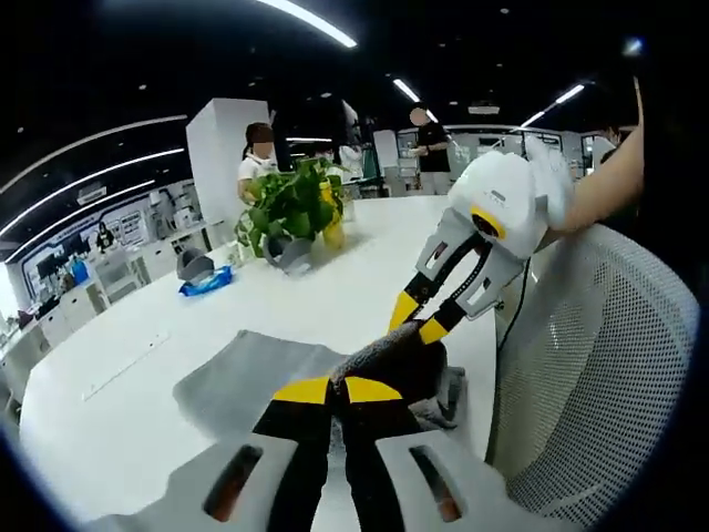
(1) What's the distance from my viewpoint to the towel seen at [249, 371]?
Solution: 29.3 cm
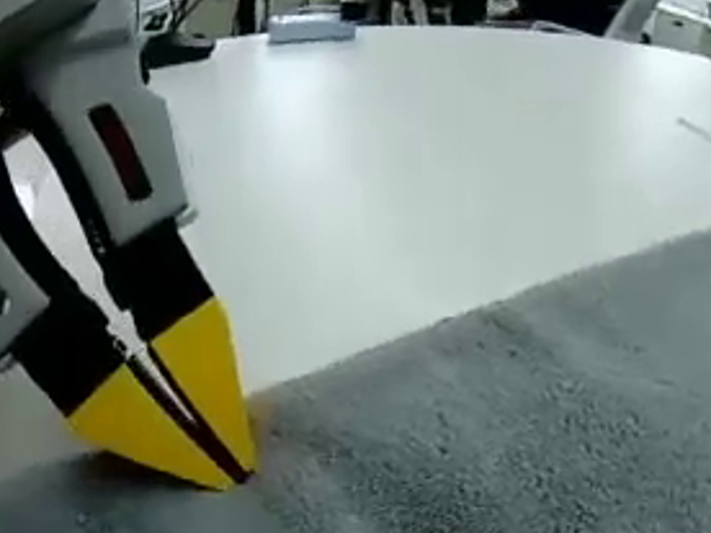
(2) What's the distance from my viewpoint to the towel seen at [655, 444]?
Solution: 13.8 cm
